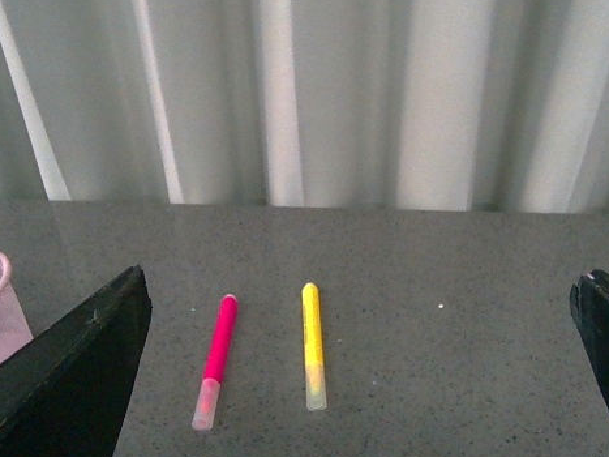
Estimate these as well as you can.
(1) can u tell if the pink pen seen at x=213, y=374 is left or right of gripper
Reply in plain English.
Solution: Hmm, left.
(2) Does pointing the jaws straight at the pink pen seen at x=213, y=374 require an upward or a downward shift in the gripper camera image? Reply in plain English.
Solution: The gripper should go down.
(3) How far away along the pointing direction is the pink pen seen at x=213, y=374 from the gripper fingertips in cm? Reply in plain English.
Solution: Something like 20.5 cm.
